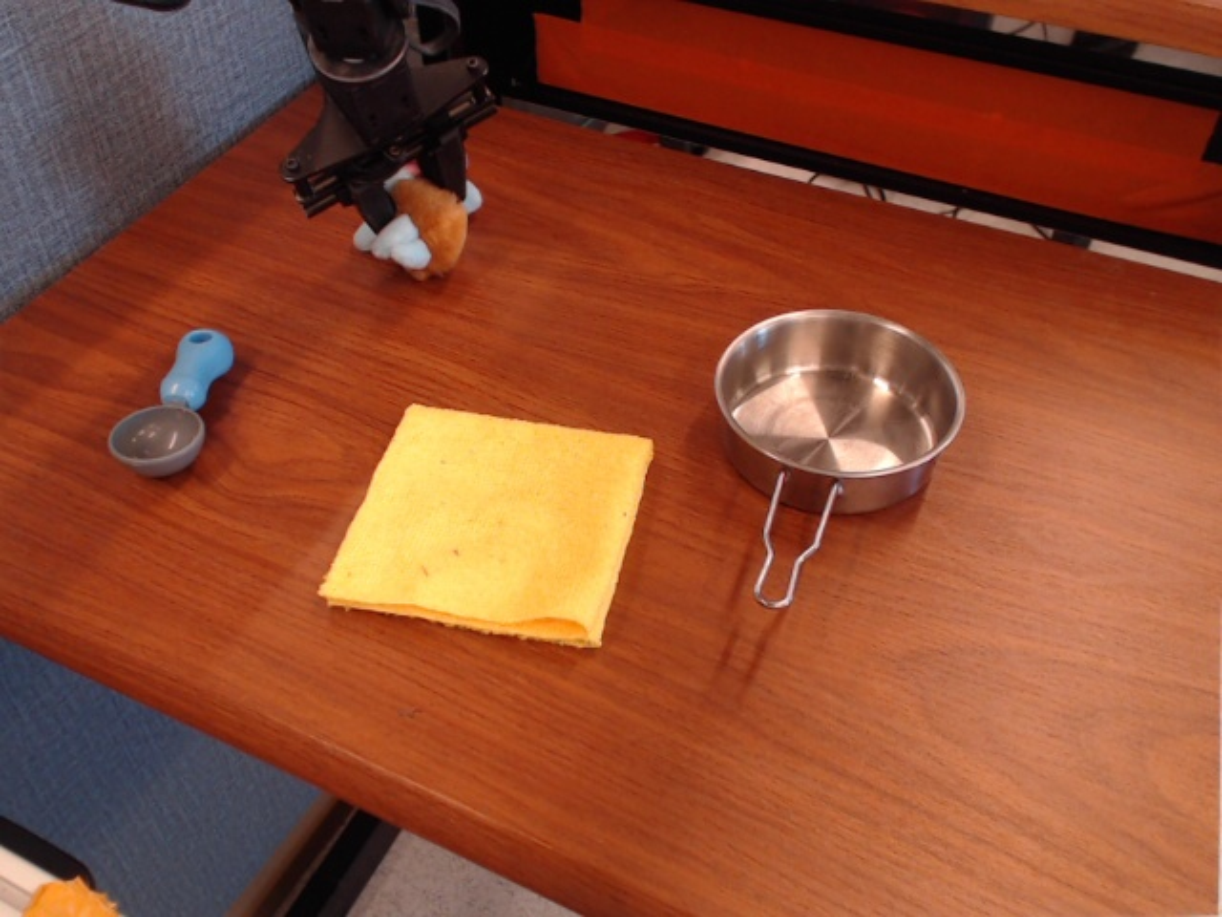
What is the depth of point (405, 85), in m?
0.485
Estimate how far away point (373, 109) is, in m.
0.485
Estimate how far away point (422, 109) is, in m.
0.508
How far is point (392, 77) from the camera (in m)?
0.477
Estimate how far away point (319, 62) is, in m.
0.463
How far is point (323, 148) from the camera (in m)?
0.503
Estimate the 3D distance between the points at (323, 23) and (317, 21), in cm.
0.2
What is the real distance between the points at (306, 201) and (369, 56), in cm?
8.2
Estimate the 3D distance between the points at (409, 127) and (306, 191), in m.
0.054
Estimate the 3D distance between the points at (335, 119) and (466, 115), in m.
0.060
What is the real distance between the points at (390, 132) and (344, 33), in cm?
5.9
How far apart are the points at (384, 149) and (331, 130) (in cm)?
2.6
